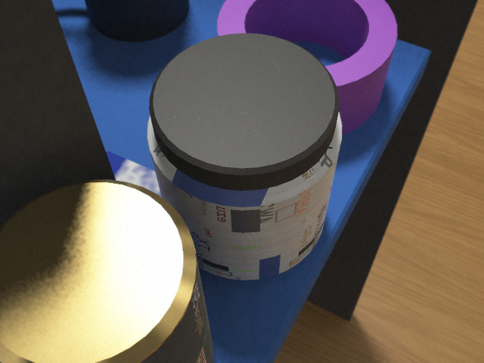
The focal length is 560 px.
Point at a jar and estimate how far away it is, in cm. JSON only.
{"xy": [246, 150], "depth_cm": 22.4}
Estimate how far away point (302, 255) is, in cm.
29.5
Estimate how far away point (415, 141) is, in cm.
65.1
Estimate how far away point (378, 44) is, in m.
0.331
